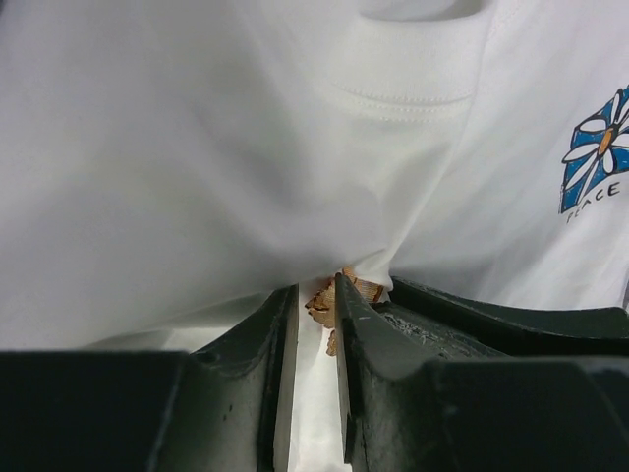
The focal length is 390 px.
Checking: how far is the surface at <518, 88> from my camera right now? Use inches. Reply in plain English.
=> From where the picture was taken, the surface at <518, 88> is about 6.8 inches away.
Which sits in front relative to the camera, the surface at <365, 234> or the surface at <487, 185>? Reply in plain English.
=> Comparing the surface at <365, 234> and the surface at <487, 185>, the smaller distance from the camera belongs to the surface at <365, 234>.
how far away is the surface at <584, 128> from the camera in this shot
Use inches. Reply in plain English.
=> The surface at <584, 128> sits 8.6 inches from the camera.
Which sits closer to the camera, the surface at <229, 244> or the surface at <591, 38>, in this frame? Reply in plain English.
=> Looking at the surface at <229, 244> and the surface at <591, 38>, what sits nearer the lens is the surface at <229, 244>.
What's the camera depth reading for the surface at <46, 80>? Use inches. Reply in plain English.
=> In this image, the depth of the surface at <46, 80> is roughly 3.3 inches.
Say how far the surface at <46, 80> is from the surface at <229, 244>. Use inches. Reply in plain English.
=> As the crow flies, the surface at <46, 80> to the surface at <229, 244> is 2.4 inches.
